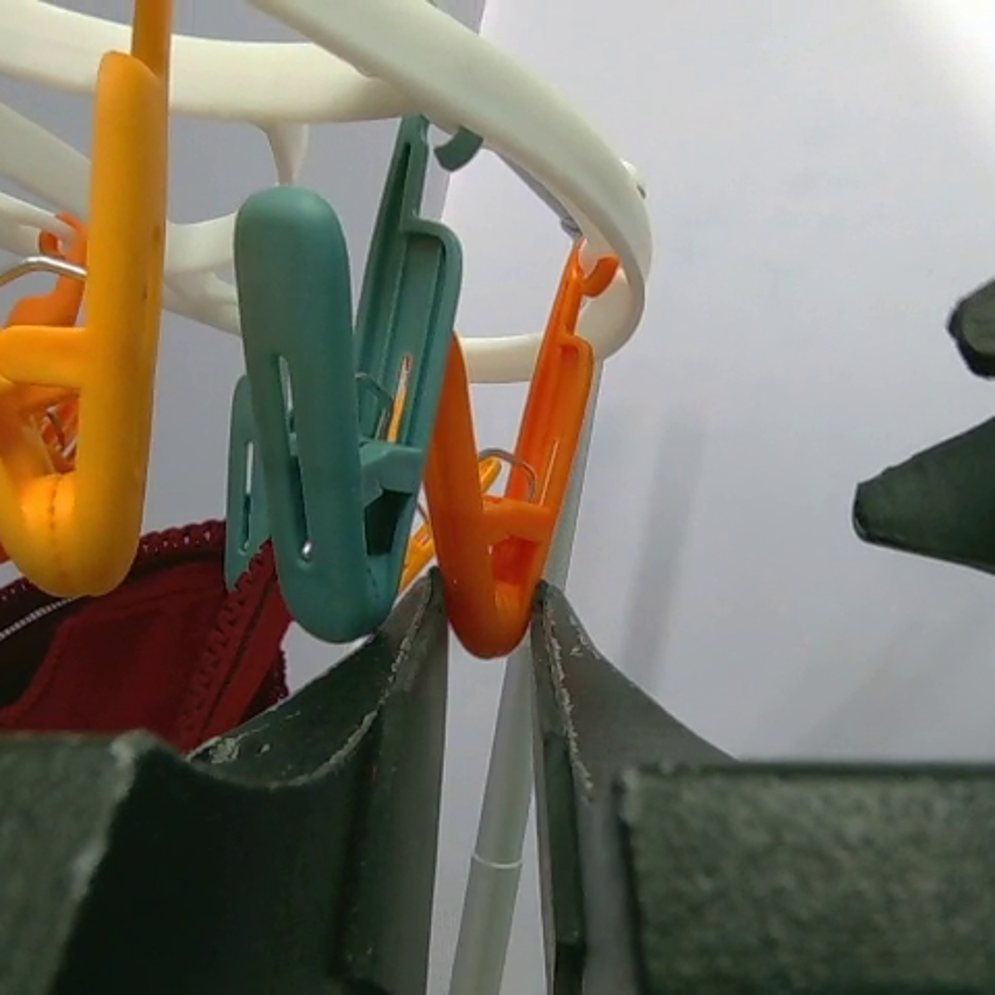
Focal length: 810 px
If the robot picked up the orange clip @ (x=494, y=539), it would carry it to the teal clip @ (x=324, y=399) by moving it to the left in the frame.
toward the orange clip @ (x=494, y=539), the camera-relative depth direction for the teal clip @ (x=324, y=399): farther
